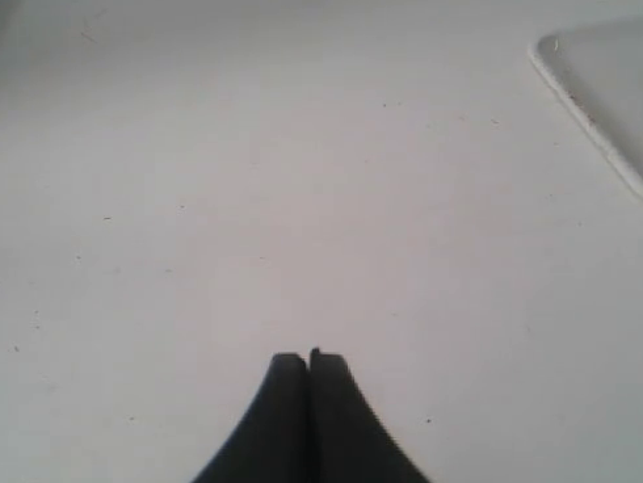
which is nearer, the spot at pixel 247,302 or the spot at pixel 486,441 The spot at pixel 486,441
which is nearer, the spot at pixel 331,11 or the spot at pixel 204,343 The spot at pixel 204,343
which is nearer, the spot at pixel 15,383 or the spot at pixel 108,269 The spot at pixel 15,383
